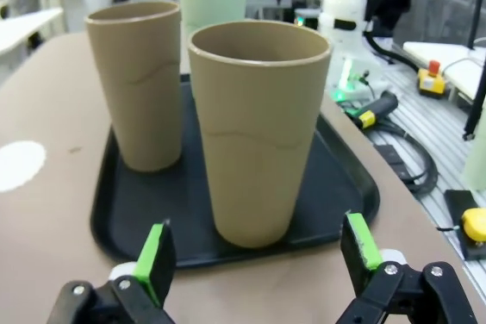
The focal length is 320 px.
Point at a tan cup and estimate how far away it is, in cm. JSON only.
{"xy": [260, 70], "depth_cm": 15.0}
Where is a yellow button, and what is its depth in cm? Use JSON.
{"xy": [480, 225], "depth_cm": 35.9}
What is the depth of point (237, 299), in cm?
20.2
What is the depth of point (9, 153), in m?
0.33
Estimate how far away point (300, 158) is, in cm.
19.4
